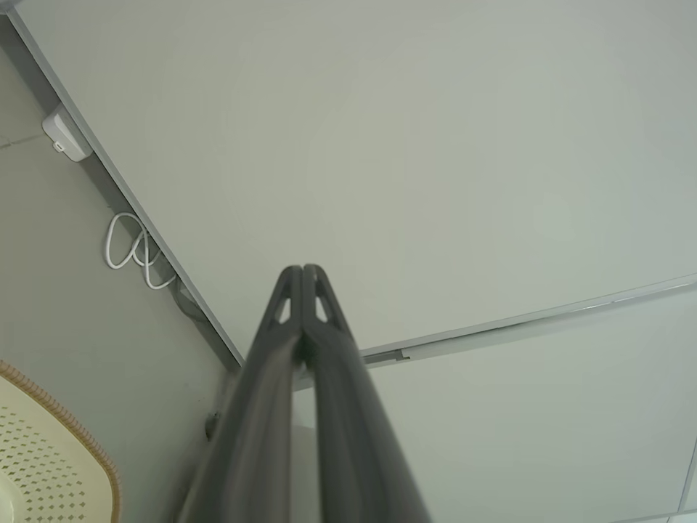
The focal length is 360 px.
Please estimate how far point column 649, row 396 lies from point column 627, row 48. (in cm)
92.7 cm
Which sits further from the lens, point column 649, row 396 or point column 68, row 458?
point column 649, row 396
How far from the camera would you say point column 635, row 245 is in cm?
78.1 cm
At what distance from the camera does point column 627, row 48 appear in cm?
58.2 cm
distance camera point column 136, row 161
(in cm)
65.4 cm
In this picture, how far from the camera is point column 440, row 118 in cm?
63.4 cm
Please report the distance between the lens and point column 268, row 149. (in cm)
65.2 cm
